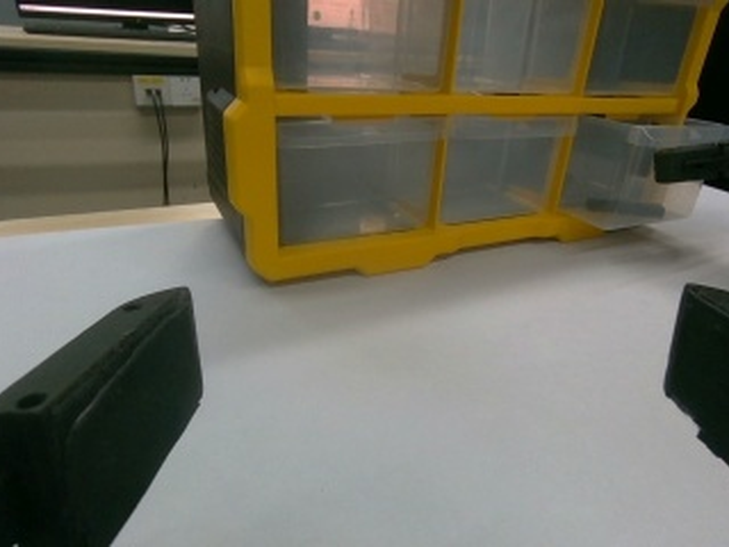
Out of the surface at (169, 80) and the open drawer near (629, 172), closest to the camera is the open drawer near (629, 172).
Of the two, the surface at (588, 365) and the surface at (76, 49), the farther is the surface at (76, 49).
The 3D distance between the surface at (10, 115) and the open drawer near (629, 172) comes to 151.4 cm.
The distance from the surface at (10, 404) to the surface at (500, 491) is 18.0 cm.
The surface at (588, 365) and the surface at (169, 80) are 146.3 cm apart.
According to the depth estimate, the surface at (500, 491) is 19.2 cm from the camera.
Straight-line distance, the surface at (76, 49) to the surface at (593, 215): 138.5 cm.
